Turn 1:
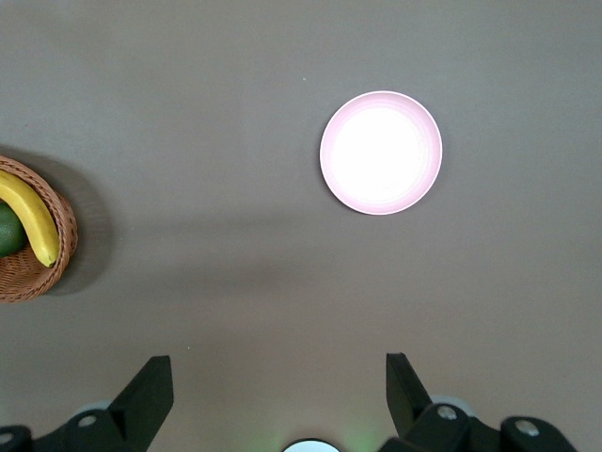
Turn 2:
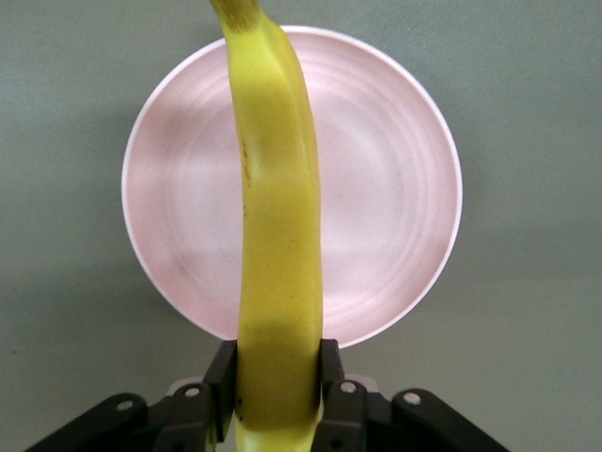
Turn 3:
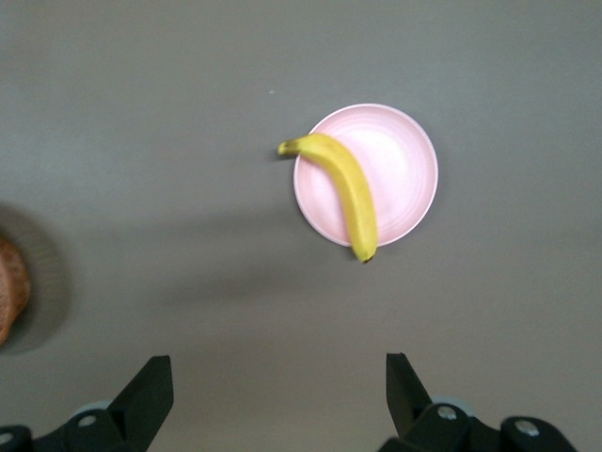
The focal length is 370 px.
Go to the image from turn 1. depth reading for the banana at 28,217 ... 58 cm.
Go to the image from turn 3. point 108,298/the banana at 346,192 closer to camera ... The banana at 346,192.
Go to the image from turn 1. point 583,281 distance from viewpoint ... 64 cm.
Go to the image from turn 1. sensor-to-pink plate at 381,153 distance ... 60 cm.
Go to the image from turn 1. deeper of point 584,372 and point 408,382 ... Point 584,372.
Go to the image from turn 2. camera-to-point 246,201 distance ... 15 cm.
